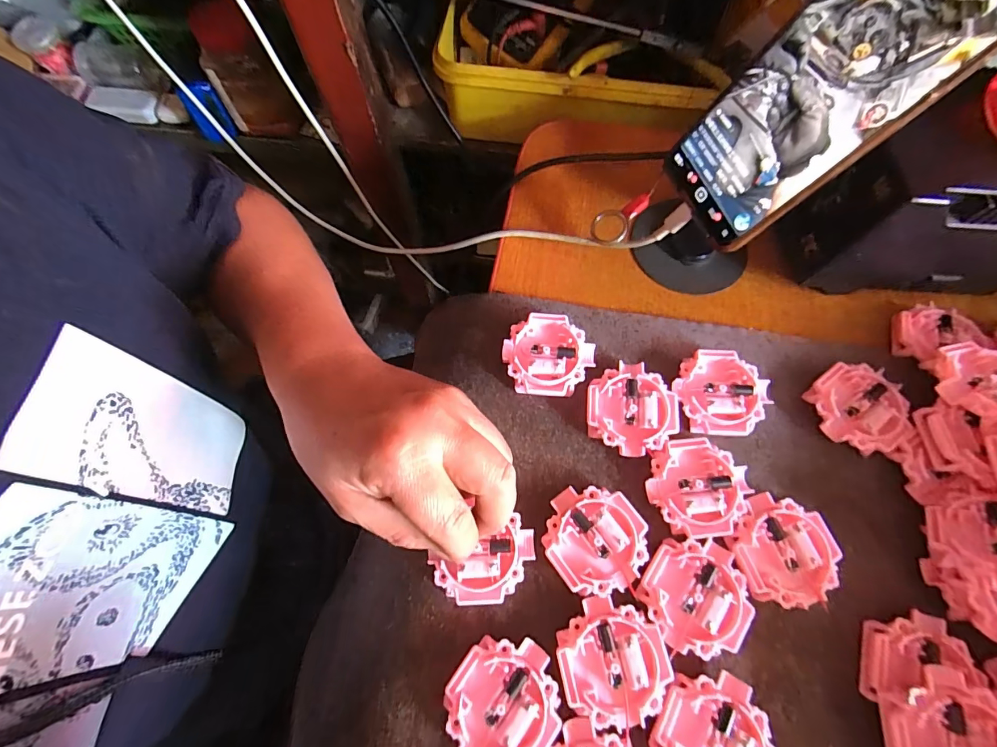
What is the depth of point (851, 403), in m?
0.257
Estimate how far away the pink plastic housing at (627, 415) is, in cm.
26.3
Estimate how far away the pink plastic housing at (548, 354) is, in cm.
27.4
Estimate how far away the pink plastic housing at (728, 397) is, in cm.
26.7
